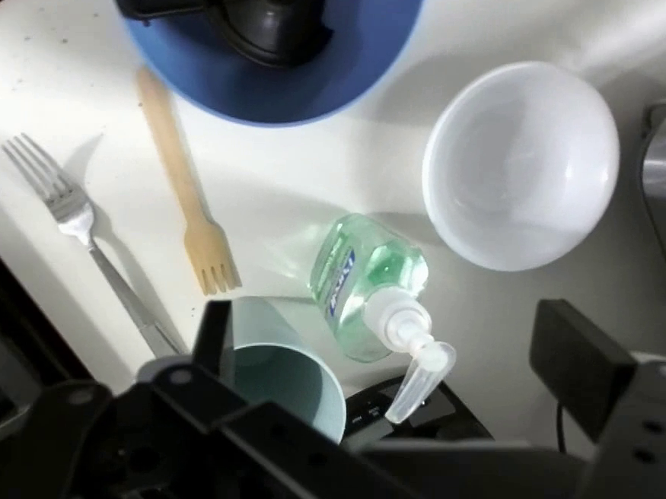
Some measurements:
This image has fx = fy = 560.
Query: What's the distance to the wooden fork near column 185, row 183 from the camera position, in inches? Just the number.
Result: 14.6
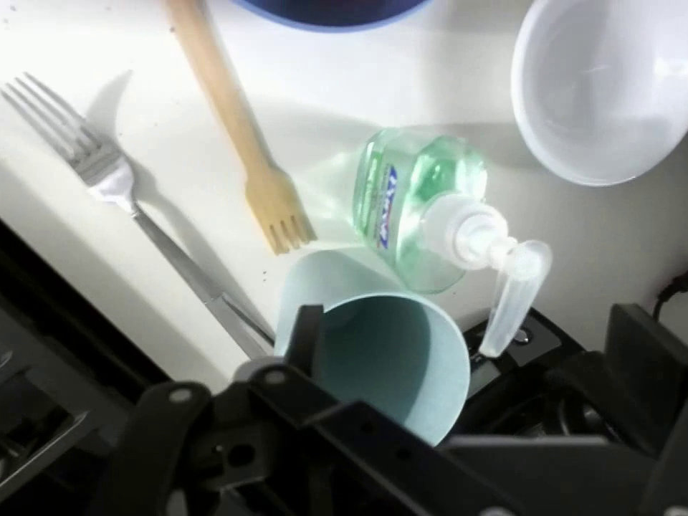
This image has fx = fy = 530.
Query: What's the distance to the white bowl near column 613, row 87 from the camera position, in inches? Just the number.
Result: 13.6
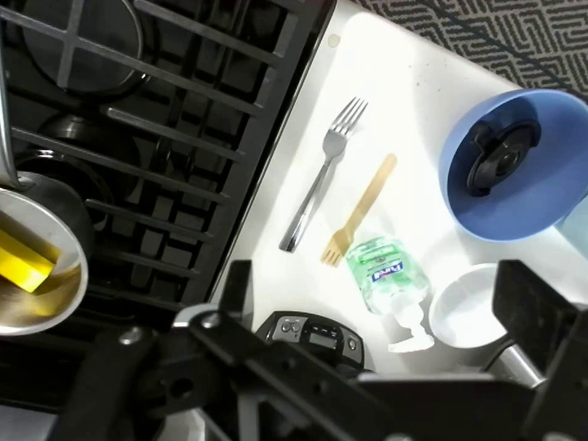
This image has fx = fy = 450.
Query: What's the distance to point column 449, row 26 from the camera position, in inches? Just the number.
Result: 55.2
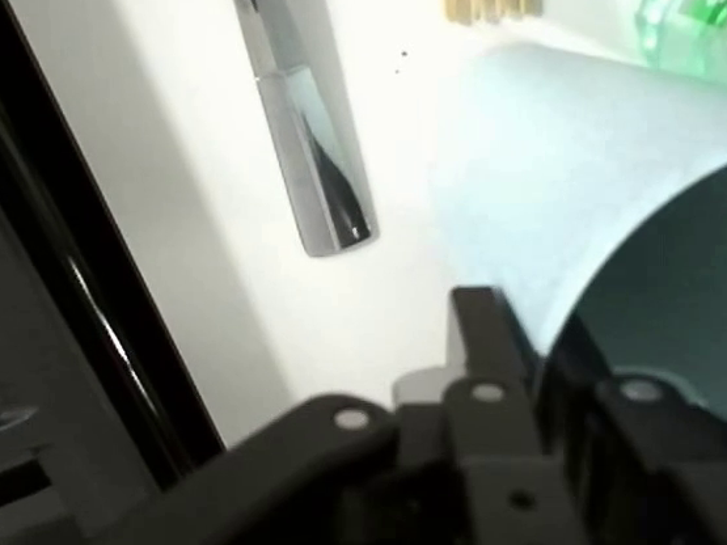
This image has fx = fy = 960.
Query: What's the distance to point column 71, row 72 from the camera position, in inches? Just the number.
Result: 9.4
